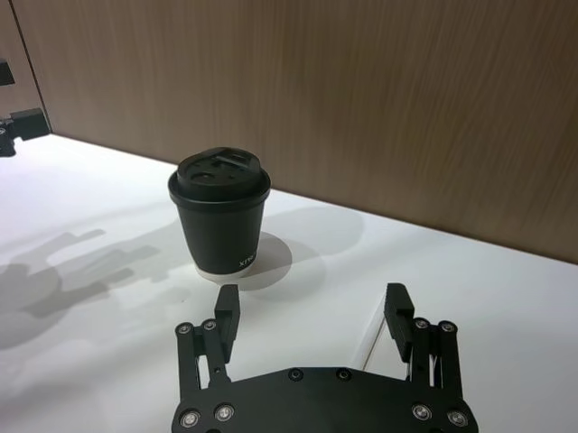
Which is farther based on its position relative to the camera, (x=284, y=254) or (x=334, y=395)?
(x=284, y=254)

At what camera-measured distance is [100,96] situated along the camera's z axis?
1.760 feet

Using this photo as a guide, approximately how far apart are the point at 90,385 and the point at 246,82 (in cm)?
35.6

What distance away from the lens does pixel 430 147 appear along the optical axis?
0.40m

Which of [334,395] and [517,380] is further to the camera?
[517,380]

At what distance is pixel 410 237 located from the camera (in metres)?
0.42

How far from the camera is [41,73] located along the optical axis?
1.833ft

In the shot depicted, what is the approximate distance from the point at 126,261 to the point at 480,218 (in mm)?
398

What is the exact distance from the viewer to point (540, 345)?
1.015ft

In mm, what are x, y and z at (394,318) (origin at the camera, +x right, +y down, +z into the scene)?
(46, 46, 158)

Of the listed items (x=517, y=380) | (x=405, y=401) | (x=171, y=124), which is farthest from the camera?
(x=171, y=124)

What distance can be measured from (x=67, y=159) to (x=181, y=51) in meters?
0.25

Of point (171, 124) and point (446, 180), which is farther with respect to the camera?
point (171, 124)

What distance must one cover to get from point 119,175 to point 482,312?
484 millimetres

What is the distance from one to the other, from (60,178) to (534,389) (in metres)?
0.59

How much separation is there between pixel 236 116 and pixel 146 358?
0.32 meters

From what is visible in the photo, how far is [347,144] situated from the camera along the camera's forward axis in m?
0.43

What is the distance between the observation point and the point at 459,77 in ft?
1.16

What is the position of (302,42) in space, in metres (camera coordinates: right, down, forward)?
(0.014, -0.193, 0.391)

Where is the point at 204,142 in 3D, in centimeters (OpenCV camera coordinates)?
(-12.4, -10.6, 51.0)

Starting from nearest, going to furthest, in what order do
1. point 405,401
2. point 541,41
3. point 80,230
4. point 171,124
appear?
point 405,401, point 541,41, point 80,230, point 171,124

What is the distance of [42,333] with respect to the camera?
285 millimetres

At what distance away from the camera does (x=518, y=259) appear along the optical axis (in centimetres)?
40.1
